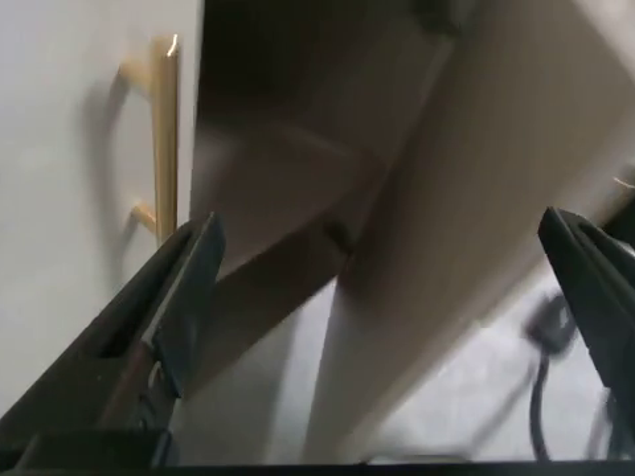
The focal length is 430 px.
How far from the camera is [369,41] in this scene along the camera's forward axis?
21.81 inches

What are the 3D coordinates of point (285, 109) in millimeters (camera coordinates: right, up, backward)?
(-48, 196, -667)

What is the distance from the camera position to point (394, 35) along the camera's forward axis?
1.743ft

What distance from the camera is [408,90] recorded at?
0.57m

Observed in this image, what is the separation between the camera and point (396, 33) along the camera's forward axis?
1.736 ft

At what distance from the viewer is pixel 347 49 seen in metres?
0.58

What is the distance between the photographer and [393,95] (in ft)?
1.91

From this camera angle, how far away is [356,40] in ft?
1.85

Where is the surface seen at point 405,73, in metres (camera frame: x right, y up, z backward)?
(0.115, 0.214, -0.554)

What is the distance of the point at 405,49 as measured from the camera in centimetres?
53.6

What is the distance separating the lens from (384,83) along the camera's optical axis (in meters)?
0.58
